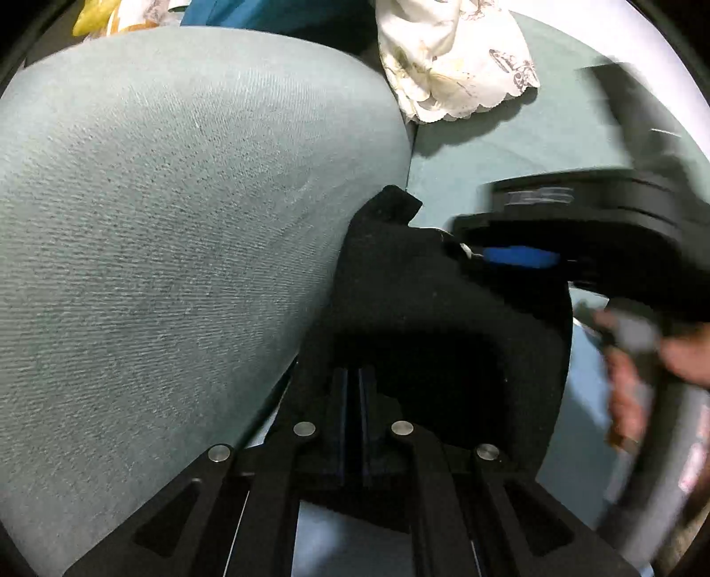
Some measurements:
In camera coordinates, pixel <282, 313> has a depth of 14.9 cm.
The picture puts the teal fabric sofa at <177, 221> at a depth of 7.6 cm.
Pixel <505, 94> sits 18.3 cm from the camera.
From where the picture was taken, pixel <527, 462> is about 10.7 cm away.
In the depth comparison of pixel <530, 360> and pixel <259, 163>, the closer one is pixel <259, 163>.
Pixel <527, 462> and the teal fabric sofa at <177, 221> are 19.5 cm apart.
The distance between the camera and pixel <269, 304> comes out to 13.6 cm.
